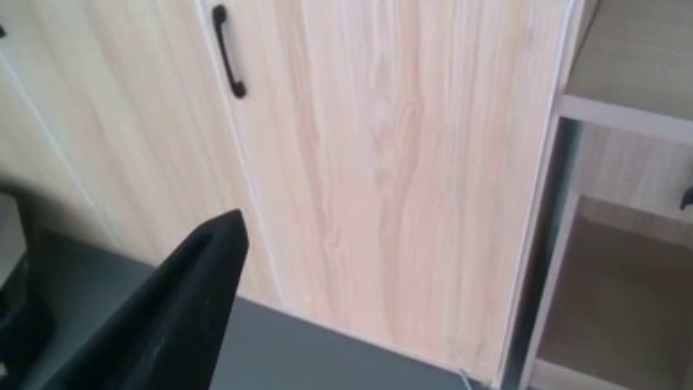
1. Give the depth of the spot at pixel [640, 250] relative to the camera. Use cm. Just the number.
106.0
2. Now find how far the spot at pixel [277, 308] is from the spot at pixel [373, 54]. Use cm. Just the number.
68.1
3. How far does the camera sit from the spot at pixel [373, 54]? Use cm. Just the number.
64.1
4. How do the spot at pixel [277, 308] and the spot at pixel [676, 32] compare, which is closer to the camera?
spot at pixel [676, 32]
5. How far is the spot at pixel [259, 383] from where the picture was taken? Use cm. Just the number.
108.1
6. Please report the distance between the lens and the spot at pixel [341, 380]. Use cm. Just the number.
106.3
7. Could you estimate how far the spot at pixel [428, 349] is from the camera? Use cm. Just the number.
97.5
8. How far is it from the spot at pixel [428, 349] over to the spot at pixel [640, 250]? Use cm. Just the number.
45.8
